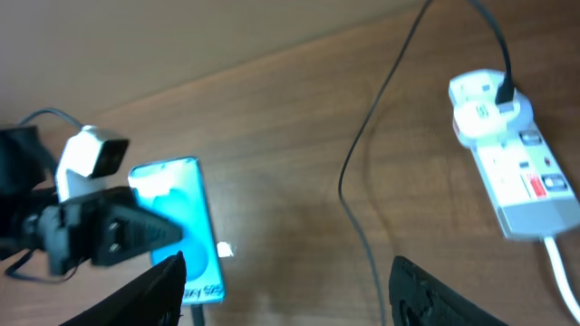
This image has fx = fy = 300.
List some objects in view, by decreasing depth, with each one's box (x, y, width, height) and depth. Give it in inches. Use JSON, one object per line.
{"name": "white plug adapter", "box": [449, 70, 84, 78], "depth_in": 12.4}
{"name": "black cable", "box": [469, 0, 46, 104], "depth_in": 11.7}
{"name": "white power strip", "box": [449, 70, 131, 254], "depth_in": 11.4}

